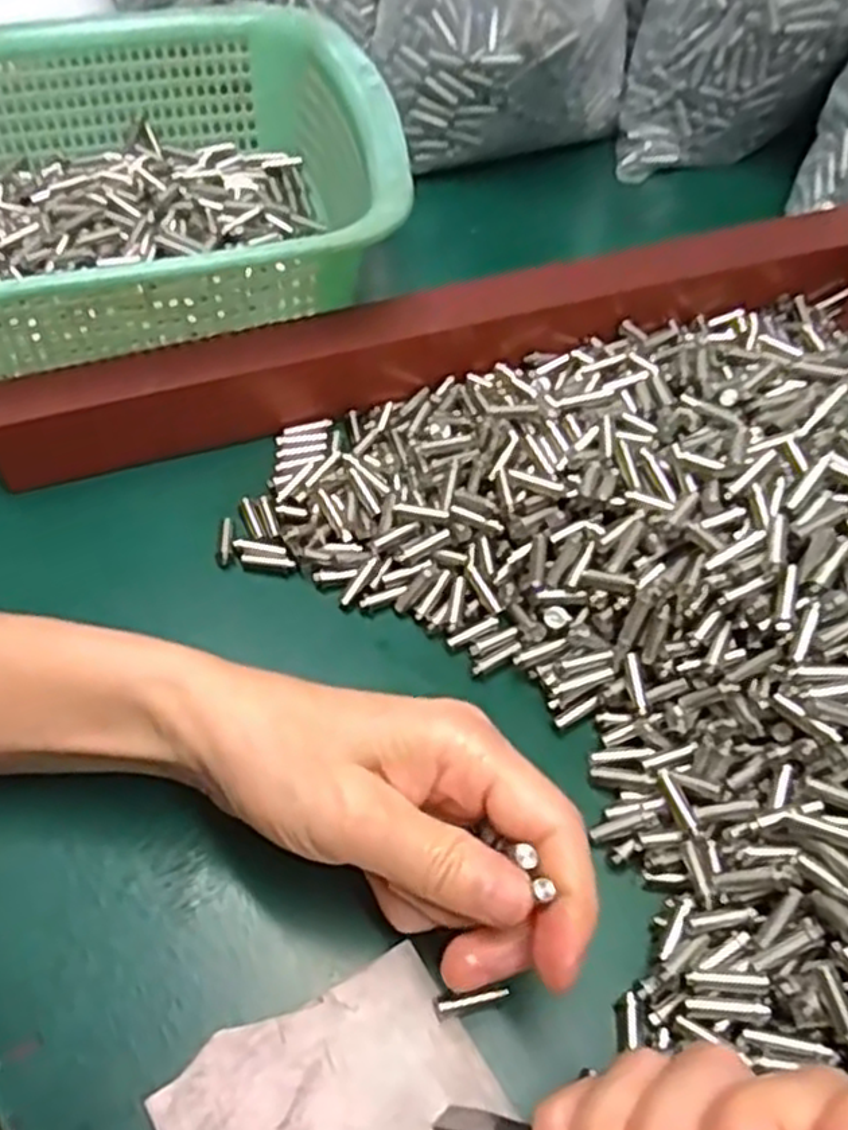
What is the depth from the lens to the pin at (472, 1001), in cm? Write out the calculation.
Edges: (435, 1008), (511, 996)
Physical span across the view ≈ 2.2 cm
Span in the image = √((511 − 435)² + (1008 − 996)²) = 77 px
Focal length ≈ 910 px
Distance from the camera = focal length × physical span ÷ span in the image = 910 × 2.2 ÷ 77 = 26.0 cm
